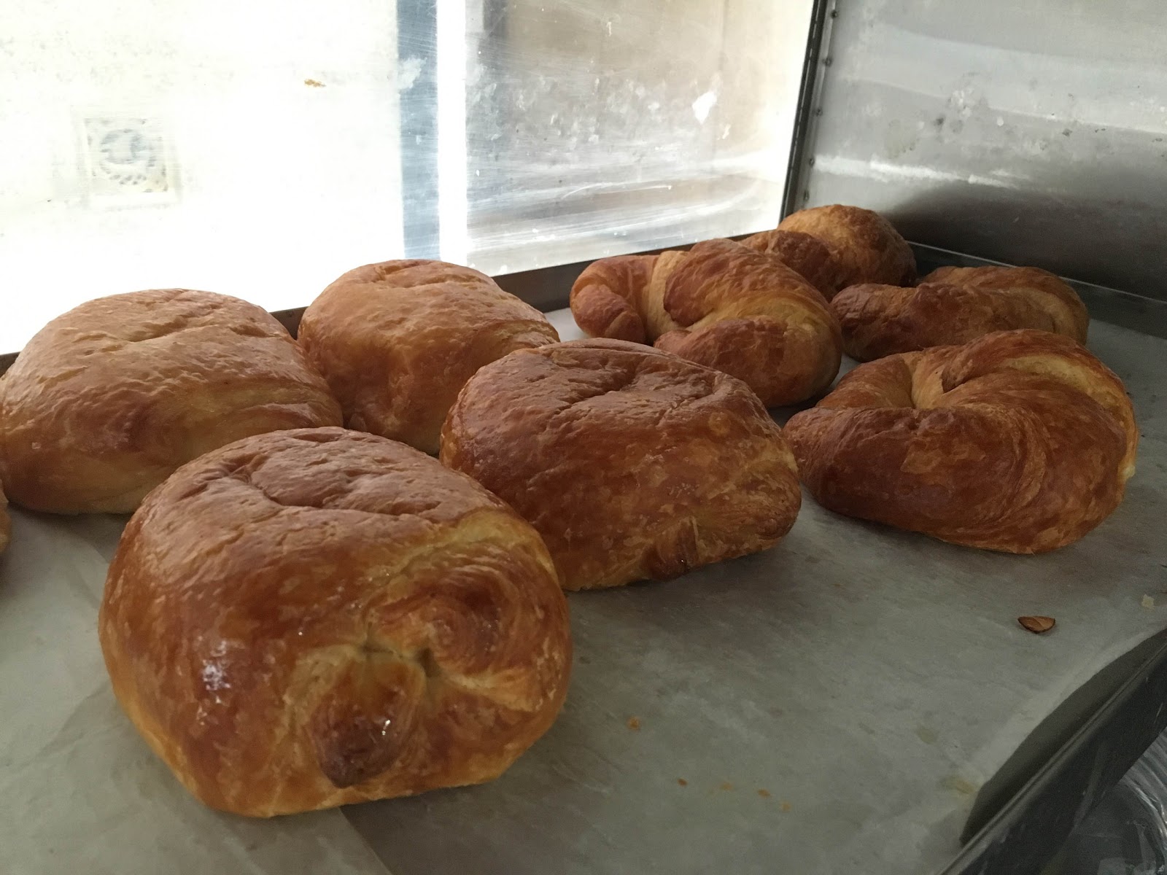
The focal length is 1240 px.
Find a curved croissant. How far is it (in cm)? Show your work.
Location: (974, 442)
Endpoints: (793, 446), (1136, 439)
Span in pixels = √((1136 - 793)² + (446 - 439)²) = 343 px
Real span ≈ 11.5 cm
Depth = focal length × real span / span in pixels = 1240 × 11.5 / 343 = 41.6 cm
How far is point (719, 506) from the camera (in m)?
0.375
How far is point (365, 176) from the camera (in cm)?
53.5
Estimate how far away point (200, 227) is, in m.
0.494
